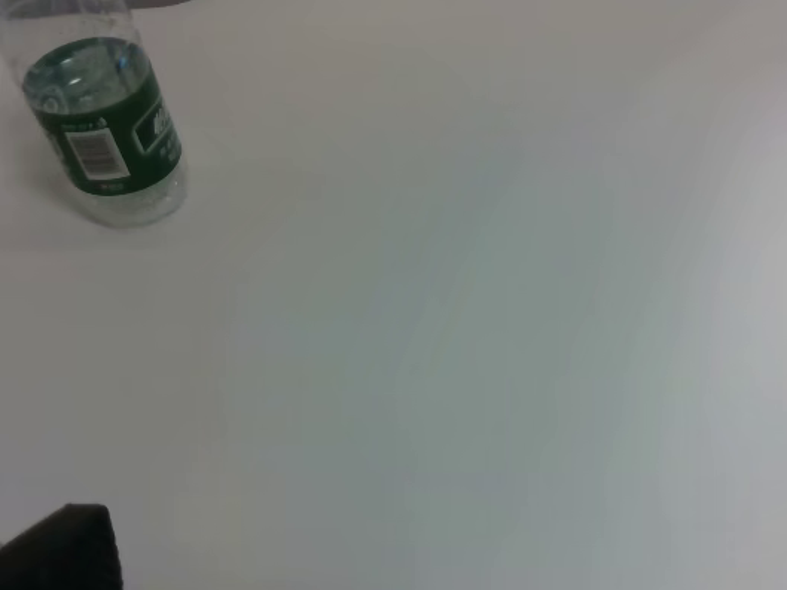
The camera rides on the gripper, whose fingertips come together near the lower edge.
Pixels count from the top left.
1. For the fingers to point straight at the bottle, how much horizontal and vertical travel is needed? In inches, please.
left: 6.8 in, up: 1.8 in
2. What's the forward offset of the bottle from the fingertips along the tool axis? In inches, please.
12.1 in
